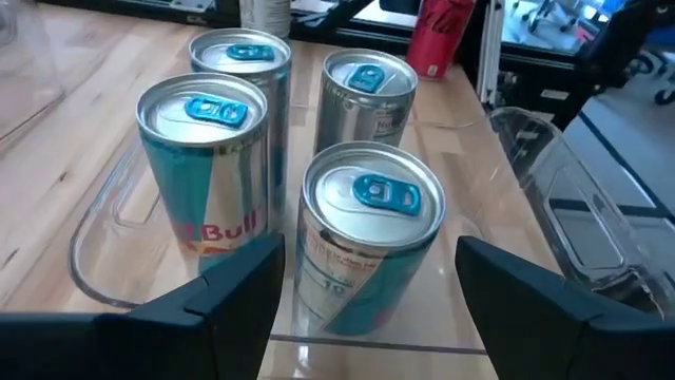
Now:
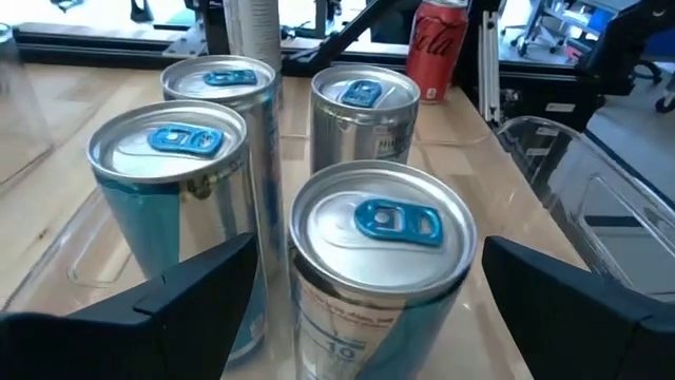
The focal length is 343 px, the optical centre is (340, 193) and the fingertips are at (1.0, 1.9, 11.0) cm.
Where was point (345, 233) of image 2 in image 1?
[345, 199]
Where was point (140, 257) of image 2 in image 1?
[170, 205]
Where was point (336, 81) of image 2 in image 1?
[345, 63]
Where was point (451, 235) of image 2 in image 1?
[427, 207]
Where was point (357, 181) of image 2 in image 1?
[357, 157]
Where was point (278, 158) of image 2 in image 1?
[287, 127]
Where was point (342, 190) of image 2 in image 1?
[345, 165]
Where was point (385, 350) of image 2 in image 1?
[368, 289]
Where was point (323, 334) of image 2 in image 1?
[321, 273]
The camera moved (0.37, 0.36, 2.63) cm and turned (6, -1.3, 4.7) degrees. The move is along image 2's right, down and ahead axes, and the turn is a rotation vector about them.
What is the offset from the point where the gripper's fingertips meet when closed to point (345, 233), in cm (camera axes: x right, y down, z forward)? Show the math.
Same point in image 1: (345, 199)
Lens distortion: small
With the camera's turn undone = (345, 199) rotated by (-6, 1.3, -4.7) degrees = (355, 234)
Disparity in x = 355 - 345 = 10 px
Pixels from centre = 355 - 340 = 15 px
Depth = (focal length · move right - pixels from centre · move ahead) / disparity = (343 · 0.37 - 15 · 2.63) / 10 = (126.91 - 39.45) / 10 = 87.46 / 10 = 8.7 cm
Right of the camera = (x - centre x) · depth / focal length = (345 - 340) · 8.7 / 343 = 0.1 cm
Down from the camera = (y - centre y) · depth / focal length = (233 - 193) · 8.7 / 343 = 1.0 cm
Offset = (right, down, depth) - fingertips = (0.1, 1.0, 8.7) - (1.0, 1.9, 11.0) = (-0.9, -0.9, -2.3) cm
If I closed now, would that point be between the fingertips? maybe
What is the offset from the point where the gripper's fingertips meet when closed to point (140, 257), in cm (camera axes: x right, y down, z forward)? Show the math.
Same point in image 1: (170, 205)
Lens distortion: small
With the camera's turn undone = (170, 205) rotated by (-6, 1.3, -4.7) degrees = (181, 255)
Disparity in x = 181 - 140 = 41 px
Pixels from centre = 181 - 340 = -159 px
Depth = (focal length · move right - pixels from centre · move ahead) / disparity = (343 · 0.37 - (-159) · 2.63) / 41 = (126.91 - (-418.17)) / 41 = 545.08 / 41 = 13.3 cm
Right of the camera = (x - centre x) · depth / focal length = (140 - 340) · 13.3 / 343 = -7.8 cm
Down from the camera = (y - centre y) · depth / focal length = (257 - 193) · 13.3 / 343 = 2.5 cm
Offset = (right, down, depth) - fingertips = (-7.8, 2.5, 13.3) - (1.0, 1.9, 11.0) = (-8.8, 0.6, 2.3) cm
If I closed now, would that point be between the fingertips? no
